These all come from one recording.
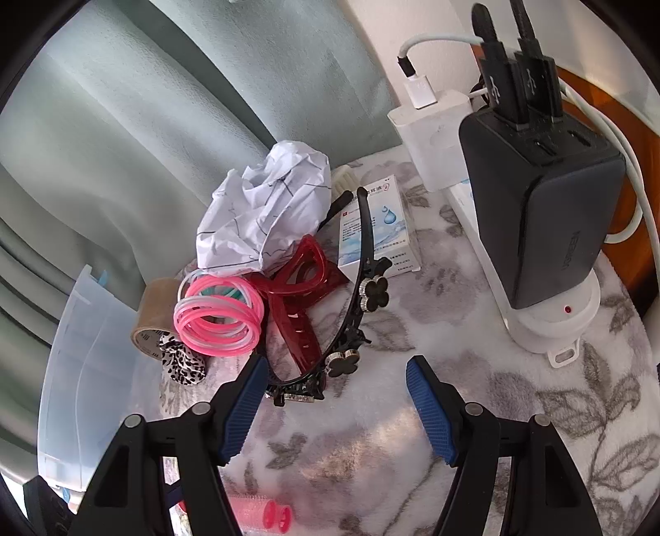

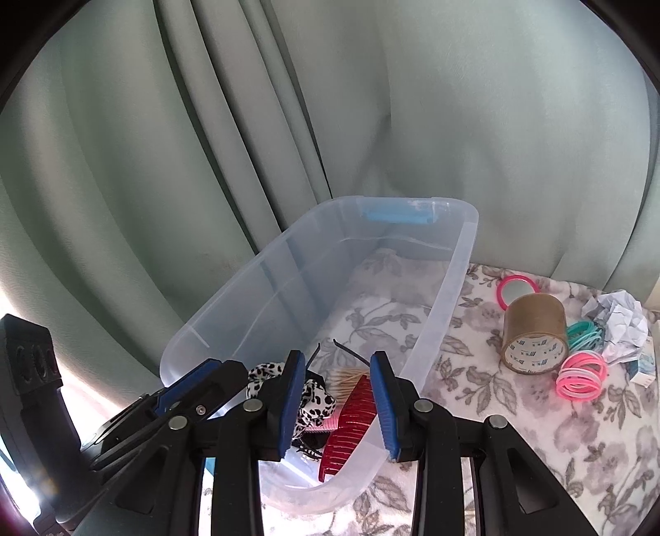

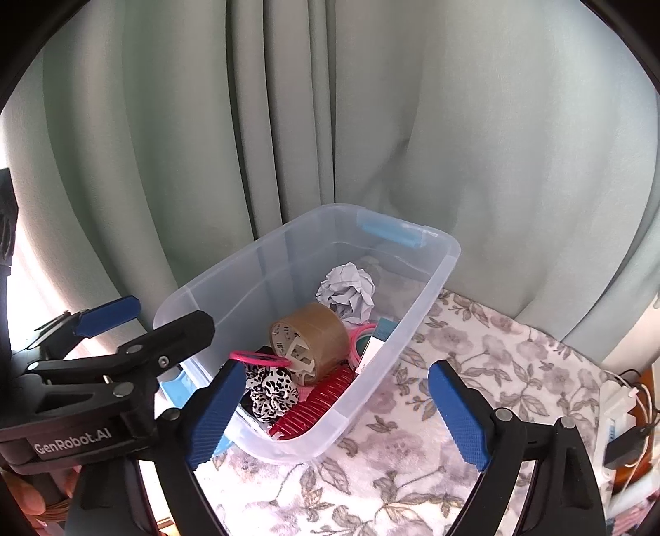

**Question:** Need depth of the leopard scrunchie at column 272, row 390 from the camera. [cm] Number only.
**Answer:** 22.6

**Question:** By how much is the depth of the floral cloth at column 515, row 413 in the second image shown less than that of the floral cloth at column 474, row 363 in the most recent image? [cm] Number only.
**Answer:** 12.2

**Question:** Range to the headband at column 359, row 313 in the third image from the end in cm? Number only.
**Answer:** 11.1

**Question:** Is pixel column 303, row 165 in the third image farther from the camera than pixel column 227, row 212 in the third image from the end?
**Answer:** yep

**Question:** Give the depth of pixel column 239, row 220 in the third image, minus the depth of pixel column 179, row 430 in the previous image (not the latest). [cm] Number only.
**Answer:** 27.3

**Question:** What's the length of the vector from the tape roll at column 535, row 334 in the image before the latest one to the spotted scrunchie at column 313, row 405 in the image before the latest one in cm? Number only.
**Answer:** 22.2

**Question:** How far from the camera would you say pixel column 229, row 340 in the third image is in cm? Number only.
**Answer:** 28.1

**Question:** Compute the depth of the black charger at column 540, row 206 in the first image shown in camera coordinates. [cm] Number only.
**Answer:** 3.8

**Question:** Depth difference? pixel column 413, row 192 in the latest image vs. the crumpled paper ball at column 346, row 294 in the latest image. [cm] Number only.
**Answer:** 4.8

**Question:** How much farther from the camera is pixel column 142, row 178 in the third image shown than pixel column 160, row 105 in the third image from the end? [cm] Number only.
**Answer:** 7.7

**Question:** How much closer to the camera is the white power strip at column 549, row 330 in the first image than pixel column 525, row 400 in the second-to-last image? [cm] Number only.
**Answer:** 12.5

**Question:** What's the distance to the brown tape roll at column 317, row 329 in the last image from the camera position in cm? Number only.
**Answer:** 26.0

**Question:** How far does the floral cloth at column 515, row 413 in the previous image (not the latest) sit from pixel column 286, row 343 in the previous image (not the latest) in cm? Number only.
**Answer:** 28.6

